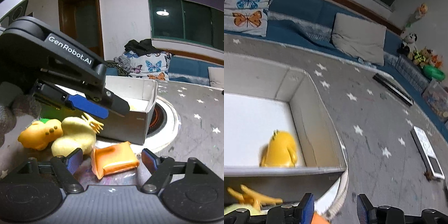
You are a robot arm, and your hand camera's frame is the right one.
With the surface at <281, 159> set to zero depth, the white box seen at <307, 97> sits at 102 millimeters.
The surface at <378, 80> lies at roughly 687 millimeters from the camera.
The nearer to the camera, of the yellow toy seen at <280, 151> and the surface at <398, 11>, is the yellow toy seen at <280, 151>.
Taking the surface at <270, 219> as the reference, the surface at <399, 27> is farther away by 2610 millimeters.
Looking through the camera, the surface at <391, 72> is about 2162 millimeters away.
The range from the camera to the surface at <372, 81> is 675 millimeters.
